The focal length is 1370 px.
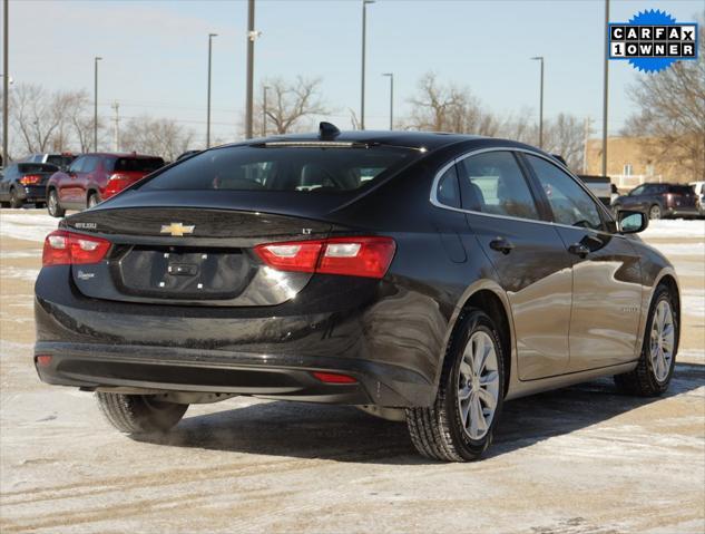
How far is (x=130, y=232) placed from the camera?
19.5ft

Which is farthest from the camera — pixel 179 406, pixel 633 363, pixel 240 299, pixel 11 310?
pixel 11 310

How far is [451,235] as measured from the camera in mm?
6254

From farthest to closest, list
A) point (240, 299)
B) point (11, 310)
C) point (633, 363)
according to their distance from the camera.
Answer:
point (11, 310) → point (633, 363) → point (240, 299)

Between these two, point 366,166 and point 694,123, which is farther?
point 694,123

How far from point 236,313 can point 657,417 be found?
316 centimetres

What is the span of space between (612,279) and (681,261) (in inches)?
588

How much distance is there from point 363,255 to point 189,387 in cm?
92

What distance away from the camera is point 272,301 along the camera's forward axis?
18.6 feet

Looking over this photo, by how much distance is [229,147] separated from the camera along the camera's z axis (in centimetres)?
708

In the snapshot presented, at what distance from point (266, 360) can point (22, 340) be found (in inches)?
218

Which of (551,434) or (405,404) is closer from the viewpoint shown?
(405,404)

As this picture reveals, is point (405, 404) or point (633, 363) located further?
point (633, 363)

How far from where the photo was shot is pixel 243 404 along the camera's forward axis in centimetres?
795

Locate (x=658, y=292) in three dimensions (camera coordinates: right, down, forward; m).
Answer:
(1.95, 0.16, 8.72)

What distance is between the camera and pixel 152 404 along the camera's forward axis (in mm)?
6902

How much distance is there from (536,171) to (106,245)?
265cm

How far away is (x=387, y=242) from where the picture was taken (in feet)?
19.0

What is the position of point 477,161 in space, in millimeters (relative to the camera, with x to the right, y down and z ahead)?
(633, -537, 6957)

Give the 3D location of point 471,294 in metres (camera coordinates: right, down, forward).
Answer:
(0.55, 0.13, 6.31)

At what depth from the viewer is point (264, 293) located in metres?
5.67

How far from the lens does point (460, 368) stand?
6215mm

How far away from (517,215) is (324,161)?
116 cm
